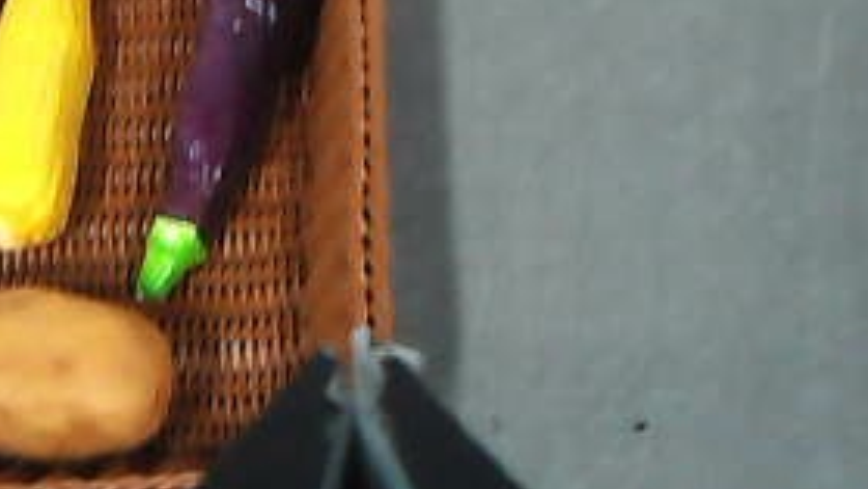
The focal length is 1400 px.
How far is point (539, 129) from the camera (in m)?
0.569
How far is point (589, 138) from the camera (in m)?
0.566
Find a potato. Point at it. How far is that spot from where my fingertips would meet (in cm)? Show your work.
Where the fingertips would meet: pixel (368, 381), depth ~ 13.4 cm
Potato: pixel (38, 375), depth ~ 46.8 cm
Ahead = object depth - fingertip depth = 46.8 - 13.4 = 33.4 cm
Right of the fingertips ~ -11.0 cm
Down from the fingertips ~ 6.2 cm
Distance = sqrt(ahead**2 + right**2 + down**2) = sqrt(33.4**2 + (-11.0)**2 + 6.2**2) = 35.7 cm
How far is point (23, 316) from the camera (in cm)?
48.2
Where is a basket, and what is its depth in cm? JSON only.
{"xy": [119, 172], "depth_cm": 56.9}
